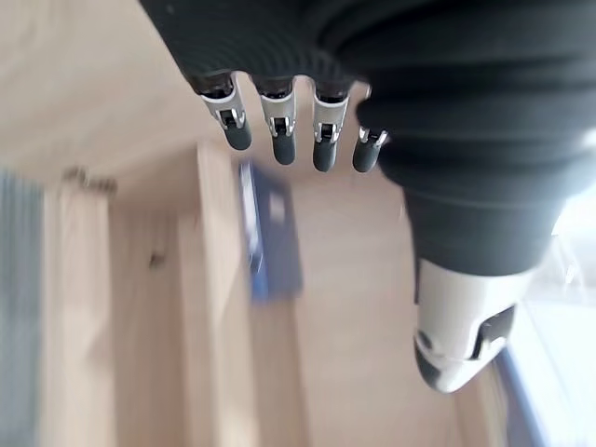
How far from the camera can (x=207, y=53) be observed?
0.073 meters

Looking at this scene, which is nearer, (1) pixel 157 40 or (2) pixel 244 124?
(2) pixel 244 124

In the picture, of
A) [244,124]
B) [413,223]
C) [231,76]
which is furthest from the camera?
[244,124]

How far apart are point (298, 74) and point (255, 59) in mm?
11

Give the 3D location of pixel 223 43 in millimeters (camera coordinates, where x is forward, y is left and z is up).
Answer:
(69, 19, 46)

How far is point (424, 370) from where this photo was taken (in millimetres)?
100

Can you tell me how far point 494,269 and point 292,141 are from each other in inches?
6.28

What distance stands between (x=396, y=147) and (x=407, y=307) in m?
0.655

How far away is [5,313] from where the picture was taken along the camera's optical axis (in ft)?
1.878

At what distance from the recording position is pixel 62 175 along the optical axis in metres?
0.570

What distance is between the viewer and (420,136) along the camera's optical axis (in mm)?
55

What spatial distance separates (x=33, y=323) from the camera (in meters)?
0.578

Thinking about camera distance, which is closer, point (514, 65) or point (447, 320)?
point (514, 65)

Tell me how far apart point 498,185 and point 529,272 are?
0.026 meters

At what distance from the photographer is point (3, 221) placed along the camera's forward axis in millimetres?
591

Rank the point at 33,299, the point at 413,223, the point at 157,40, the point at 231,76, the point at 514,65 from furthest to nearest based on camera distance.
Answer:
the point at 33,299 → the point at 157,40 → the point at 231,76 → the point at 413,223 → the point at 514,65

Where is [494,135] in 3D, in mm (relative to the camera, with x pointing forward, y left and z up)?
(46, -30, 17)

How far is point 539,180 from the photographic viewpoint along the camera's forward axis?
4.9cm

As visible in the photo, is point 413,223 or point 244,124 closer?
point 413,223

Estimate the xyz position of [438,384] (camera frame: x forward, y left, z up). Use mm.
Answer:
(101, -46, -50)

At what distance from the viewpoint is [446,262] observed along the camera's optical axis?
0.064 m
